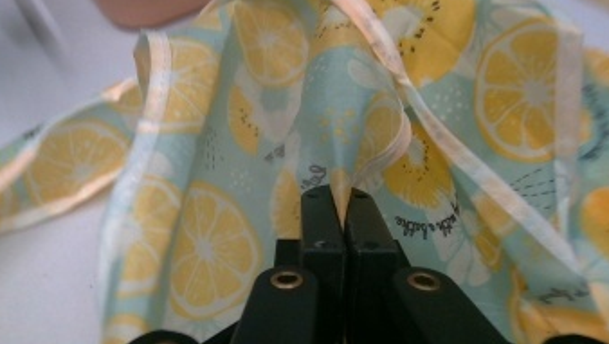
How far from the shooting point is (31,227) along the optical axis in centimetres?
18.7

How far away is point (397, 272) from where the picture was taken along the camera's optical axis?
7.2cm

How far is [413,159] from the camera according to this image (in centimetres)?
18.0

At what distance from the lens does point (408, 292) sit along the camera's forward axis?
0.066 meters

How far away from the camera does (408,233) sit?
0.177m

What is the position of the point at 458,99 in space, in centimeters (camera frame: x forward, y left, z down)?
(18.3, -7.1, -3.3)

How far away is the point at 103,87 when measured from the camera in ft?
0.800

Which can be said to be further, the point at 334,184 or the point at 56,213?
the point at 56,213

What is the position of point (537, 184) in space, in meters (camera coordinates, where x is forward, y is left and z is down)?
(0.179, -0.105, 0.006)

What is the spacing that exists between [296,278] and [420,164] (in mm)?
125

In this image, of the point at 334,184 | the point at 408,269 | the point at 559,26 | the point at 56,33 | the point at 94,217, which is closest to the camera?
the point at 408,269

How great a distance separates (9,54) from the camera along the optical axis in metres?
0.261

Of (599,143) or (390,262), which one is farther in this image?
(599,143)

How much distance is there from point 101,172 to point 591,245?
0.244 meters

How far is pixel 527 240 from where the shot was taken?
162 millimetres

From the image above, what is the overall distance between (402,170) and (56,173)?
0.553 ft

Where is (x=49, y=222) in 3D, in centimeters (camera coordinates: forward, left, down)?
(18.9, 12.6, 2.5)

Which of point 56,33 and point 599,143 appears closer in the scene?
point 599,143

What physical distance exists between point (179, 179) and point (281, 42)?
0.082 meters

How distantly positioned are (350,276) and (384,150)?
0.256ft

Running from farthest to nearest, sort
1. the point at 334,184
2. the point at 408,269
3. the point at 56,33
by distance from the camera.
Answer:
the point at 56,33, the point at 334,184, the point at 408,269

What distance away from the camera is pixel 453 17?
0.576 ft
